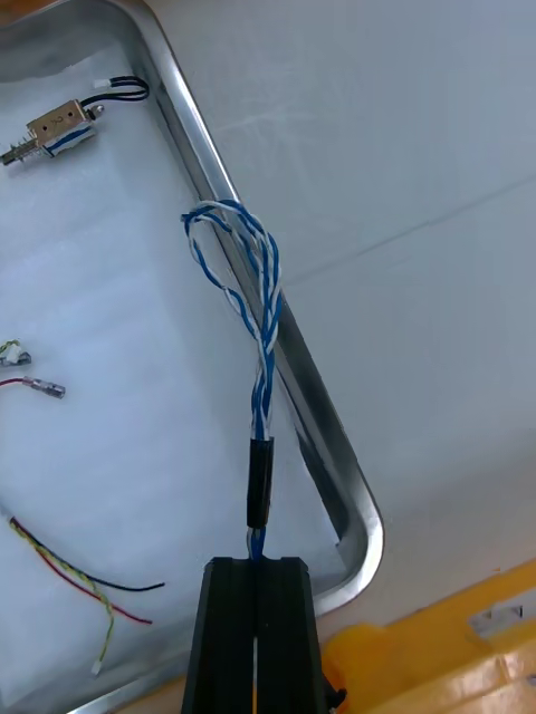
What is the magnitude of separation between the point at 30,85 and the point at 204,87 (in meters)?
0.10

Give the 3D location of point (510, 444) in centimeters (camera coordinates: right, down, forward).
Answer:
(15.4, 5.4, 26.7)

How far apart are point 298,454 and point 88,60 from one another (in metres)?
0.25

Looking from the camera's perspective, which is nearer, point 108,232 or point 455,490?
point 108,232

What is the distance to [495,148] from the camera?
258 millimetres

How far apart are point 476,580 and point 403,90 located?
0.30m

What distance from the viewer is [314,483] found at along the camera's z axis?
0.25m

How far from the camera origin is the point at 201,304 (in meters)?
0.25

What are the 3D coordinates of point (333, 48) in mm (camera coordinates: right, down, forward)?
(43, -177, 250)

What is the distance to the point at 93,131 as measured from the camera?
238 millimetres

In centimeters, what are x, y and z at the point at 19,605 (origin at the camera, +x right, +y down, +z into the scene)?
(-13.6, 14.1, 24.8)

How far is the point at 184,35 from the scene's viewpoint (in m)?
0.24

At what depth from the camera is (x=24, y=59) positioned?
0.23m

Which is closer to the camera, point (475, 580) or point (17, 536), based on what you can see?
point (17, 536)

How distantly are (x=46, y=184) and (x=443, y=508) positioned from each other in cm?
29.7

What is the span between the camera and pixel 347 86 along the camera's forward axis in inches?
9.90

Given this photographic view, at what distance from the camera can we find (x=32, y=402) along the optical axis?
0.24 meters

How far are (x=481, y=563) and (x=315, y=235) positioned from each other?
22.4 centimetres

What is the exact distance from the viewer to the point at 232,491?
0.25 meters

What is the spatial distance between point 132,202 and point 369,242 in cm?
13.6
